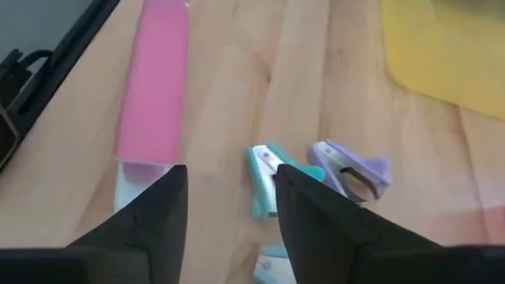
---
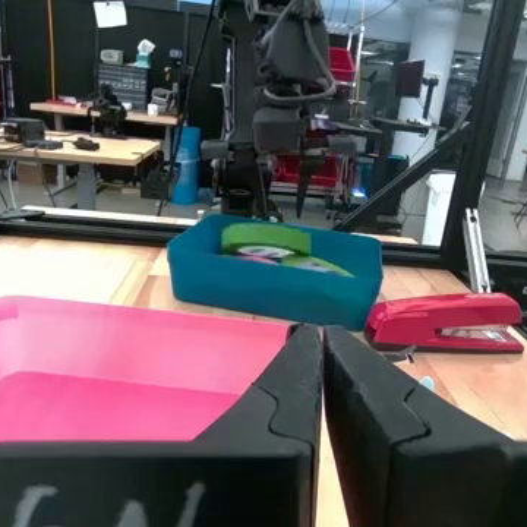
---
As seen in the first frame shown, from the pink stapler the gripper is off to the right.
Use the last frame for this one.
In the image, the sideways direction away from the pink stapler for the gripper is left.
